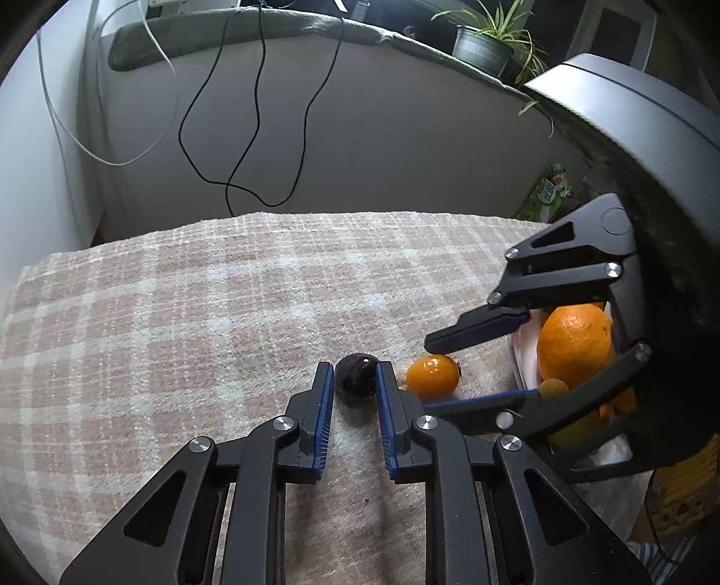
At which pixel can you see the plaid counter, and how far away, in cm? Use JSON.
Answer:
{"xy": [179, 315], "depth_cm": 13.3}

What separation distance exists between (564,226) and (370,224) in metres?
0.157

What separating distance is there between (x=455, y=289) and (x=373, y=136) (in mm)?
382

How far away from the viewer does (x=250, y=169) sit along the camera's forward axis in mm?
400

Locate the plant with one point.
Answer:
(484, 42)

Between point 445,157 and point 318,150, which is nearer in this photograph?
point 318,150

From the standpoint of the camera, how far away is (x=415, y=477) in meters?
0.067

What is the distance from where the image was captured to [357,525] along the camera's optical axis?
0.093 m

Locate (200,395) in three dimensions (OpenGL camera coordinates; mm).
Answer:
(-74, -46, -112)

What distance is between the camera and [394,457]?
0.232ft

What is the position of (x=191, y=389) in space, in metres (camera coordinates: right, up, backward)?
(-0.079, -0.044, -0.112)

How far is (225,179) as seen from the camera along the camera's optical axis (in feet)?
1.272

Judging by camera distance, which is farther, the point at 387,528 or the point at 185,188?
the point at 185,188

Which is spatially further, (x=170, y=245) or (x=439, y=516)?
(x=170, y=245)

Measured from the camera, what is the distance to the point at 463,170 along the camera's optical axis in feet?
1.949

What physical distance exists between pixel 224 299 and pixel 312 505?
119mm

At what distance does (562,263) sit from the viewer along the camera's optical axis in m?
0.105

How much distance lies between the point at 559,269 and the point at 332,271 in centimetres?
13.7

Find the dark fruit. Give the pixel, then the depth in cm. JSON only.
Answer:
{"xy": [357, 374], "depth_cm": 11.8}

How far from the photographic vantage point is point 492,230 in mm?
290
